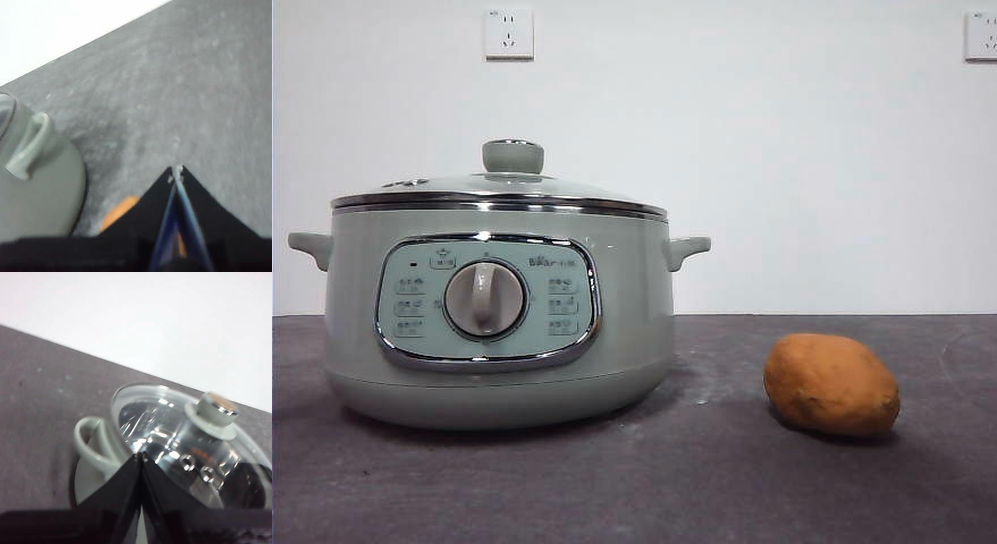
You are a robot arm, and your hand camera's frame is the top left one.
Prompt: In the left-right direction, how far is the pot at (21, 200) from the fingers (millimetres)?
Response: The off-center distance of the pot at (21, 200) from the gripper centerline is 150 mm to the left.

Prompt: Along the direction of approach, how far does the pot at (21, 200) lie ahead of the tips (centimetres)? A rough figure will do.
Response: The along-axis distance from the fingertips to the pot at (21, 200) works out to 15 cm.

